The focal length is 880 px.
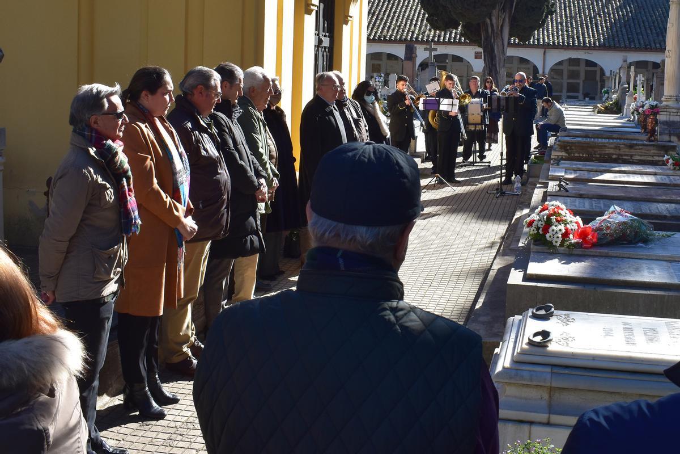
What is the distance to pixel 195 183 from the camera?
5.35 metres

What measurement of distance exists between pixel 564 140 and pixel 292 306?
13.5 metres

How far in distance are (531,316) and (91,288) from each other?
2.31 m

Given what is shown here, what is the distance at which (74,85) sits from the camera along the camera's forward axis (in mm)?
7980

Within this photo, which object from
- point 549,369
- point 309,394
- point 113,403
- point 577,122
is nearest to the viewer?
point 309,394

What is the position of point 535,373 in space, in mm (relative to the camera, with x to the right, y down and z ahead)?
(916, 687, 4145)

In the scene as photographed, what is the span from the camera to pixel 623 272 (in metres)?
6.06

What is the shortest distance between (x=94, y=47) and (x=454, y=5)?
104 feet

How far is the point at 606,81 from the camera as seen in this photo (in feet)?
160

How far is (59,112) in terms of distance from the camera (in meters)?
7.96

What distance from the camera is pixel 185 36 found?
8.30 m

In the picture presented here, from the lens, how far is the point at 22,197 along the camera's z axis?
26.1ft

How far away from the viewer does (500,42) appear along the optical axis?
4097cm

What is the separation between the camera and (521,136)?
48.3ft

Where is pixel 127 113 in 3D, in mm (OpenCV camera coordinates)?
(-1130, -600, 4691)

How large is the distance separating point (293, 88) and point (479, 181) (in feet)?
21.1

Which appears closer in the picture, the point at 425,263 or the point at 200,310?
the point at 200,310

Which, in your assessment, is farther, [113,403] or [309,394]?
[113,403]

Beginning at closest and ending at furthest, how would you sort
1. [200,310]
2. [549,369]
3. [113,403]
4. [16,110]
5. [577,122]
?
1. [549,369]
2. [113,403]
3. [200,310]
4. [16,110]
5. [577,122]

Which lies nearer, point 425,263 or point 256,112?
point 256,112

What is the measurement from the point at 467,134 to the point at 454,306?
1145 centimetres

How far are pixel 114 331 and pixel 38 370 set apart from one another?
360 centimetres

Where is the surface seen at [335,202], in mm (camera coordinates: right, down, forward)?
(-11, -53, 1945)
